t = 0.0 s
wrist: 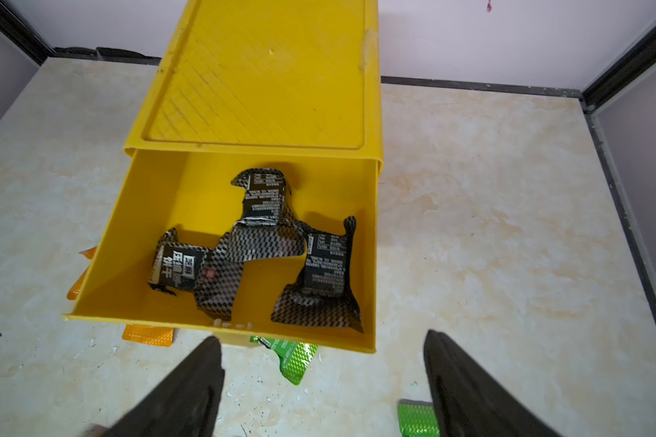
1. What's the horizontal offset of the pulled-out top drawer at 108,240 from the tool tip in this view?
150 mm to the left
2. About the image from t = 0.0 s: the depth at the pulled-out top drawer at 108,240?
171 mm
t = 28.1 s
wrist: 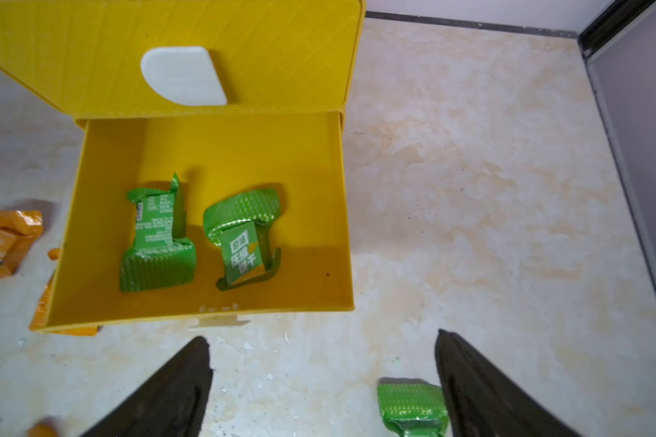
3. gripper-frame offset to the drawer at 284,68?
24 mm to the left, 90 mm up, 95 mm forward
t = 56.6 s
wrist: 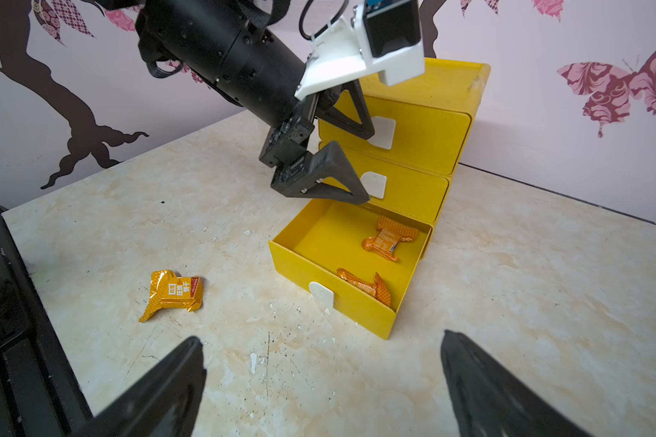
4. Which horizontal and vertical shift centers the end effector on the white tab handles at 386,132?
72 mm to the right, 27 mm up
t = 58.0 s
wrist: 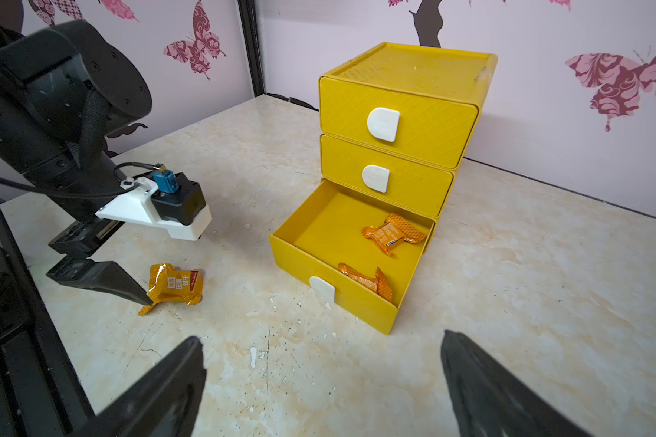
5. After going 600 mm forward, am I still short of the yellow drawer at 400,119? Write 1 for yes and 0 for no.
0
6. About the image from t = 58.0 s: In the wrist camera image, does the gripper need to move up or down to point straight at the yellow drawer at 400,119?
up
